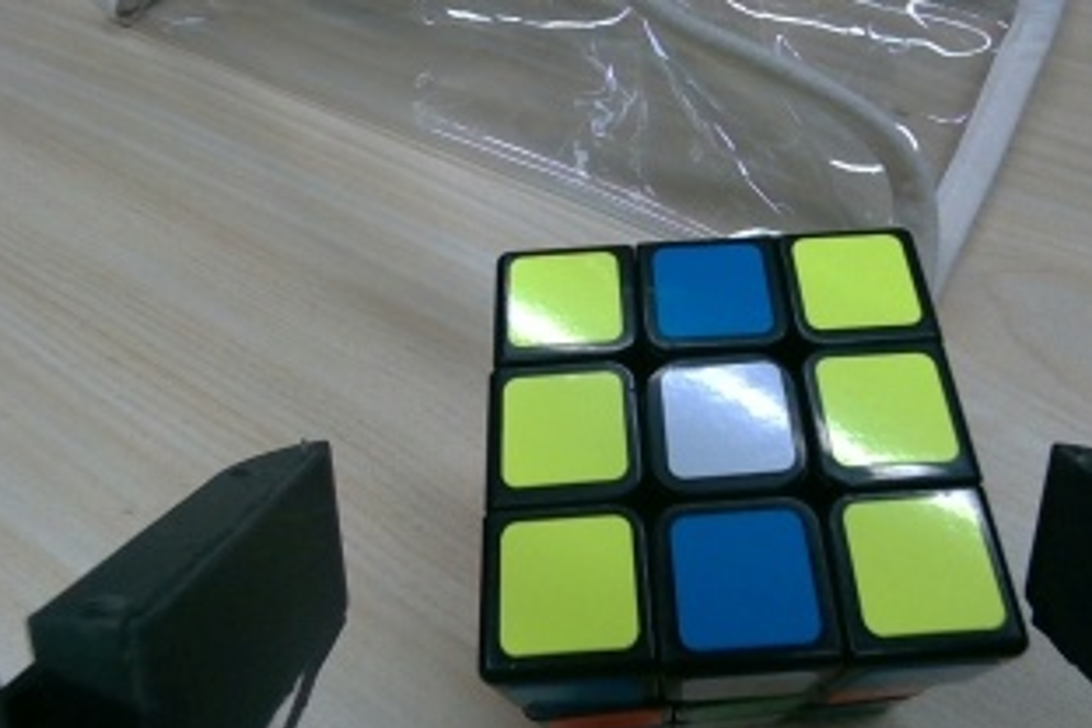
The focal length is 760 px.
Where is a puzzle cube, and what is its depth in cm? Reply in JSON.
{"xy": [747, 568], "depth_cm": 8.1}
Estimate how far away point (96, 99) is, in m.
0.209
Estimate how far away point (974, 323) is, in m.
0.160
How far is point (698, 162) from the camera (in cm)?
18.6
